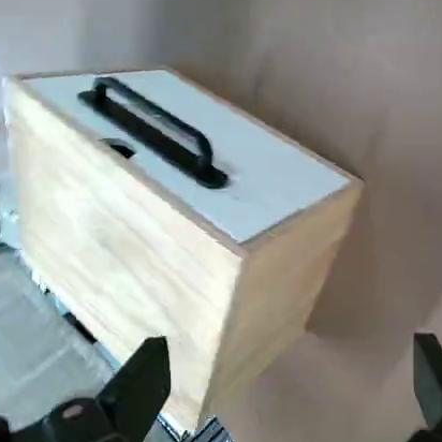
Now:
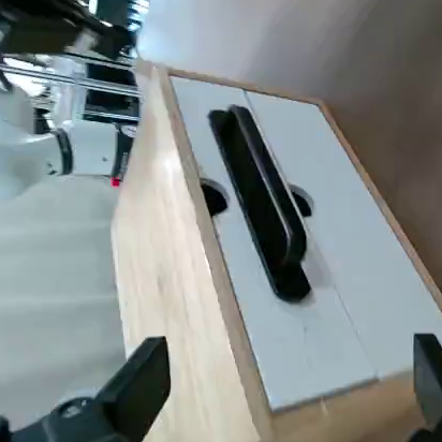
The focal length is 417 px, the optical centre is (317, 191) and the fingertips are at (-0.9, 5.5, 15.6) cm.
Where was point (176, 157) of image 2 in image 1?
[68, 131]
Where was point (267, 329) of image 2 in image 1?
[212, 206]
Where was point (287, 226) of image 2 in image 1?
[191, 142]
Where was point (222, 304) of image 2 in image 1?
[172, 204]
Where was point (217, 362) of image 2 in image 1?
[185, 242]
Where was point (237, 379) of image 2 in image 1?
[207, 237]
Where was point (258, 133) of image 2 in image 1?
[130, 90]
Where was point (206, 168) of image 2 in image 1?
[100, 132]
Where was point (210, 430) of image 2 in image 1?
[204, 295]
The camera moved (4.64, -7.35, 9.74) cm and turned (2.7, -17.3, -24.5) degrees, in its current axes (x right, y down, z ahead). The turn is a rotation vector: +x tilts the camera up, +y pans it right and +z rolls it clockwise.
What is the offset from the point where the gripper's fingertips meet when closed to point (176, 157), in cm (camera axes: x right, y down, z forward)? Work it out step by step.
In image 1: (68, 131)
Lens distortion: small
With the camera's turn undone = (68, 131) rotated by (-2.7, 17.3, 24.5) degrees = (251, 94)
Parallax in x = 251 - 176 = 75 px
Pixels from centre = 251 - 317 = -66 px
Depth = (focal length * move right - pixels from centre * move ahead) / parallax = (417 * 4.64 - (-66) * 9.74) / 75 = (1934.88 - (-642.84)) / 75 = 2577.72 / 75 = 34.4 cm
Right of the camera = (x - centre x) * depth / focal length = (176 - 317) * 34.4 / 417 = -11.6 cm
Down from the camera = (y - centre y) * depth / focal length = (157 - 191) * 34.4 / 417 = -2.8 cm
Offset = (right, down, depth) - fingertips = (-11.6, -2.8, 34.4) - (-0.9, 5.5, 15.6) = (-10.7, -8.3, 18.8) cm
Between the fingers? no
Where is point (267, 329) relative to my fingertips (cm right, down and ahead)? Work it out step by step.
In image 1: (212, 206)
Lens distortion: small
With the camera's turn undone = (212, 206) rotated by (-2.7, 17.3, 24.5) degrees = (335, 207)
Parallax in y = 207 - 329 = -122 px
Pixels from centre = 207 - 191 = 16 px
Depth = (focal length * move down - pixels from centre * move ahead) / parallax = (417 * (-7.35) - 16 * 9.74) / (-122) = (-3064.95 - 155.84) / (-122) = -3220.79 / (-122) = 26.4 cm
Right of the camera = (x - centre x) * depth / focal length = (267 - 317) * 26.4 / 417 = -3.2 cm
Down from the camera = (y - centre y) * depth / focal length = (329 - 191) * 26.4 / 417 = 8.7 cm
Offset = (right, down, depth) - fingertips = (-3.2, 8.7, 26.4) - (-0.9, 5.5, 15.6) = (-2.3, 3.2, 10.8) cm
Between the fingers? no
